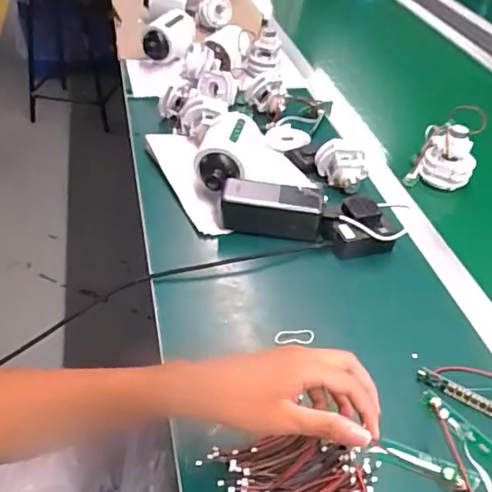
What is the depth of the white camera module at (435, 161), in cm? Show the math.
Edges: (406, 174), (473, 173)
Actual size ~ 9.7 cm
Size in pixels = sqrt((473 - 406)**2 + (174 - 173)**2) = 67 px
Focal length ~ 510 px
Depth = focal length * actual size / size in pixels = 510 * 9.7 / 67 = 73.8 cm
